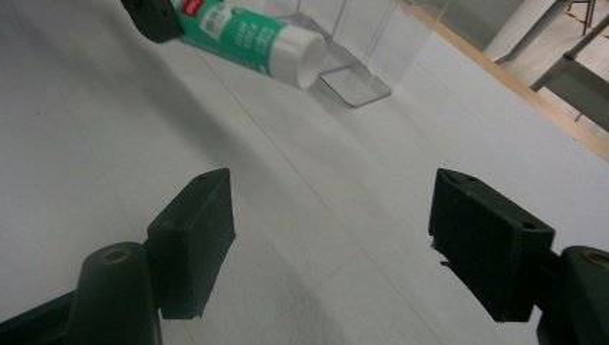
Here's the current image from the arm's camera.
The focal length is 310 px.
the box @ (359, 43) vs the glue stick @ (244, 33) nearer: glue stick
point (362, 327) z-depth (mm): 148
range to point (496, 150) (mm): 269
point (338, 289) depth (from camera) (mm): 155
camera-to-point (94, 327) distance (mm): 46
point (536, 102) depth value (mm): 396
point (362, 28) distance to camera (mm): 211
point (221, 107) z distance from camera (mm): 205
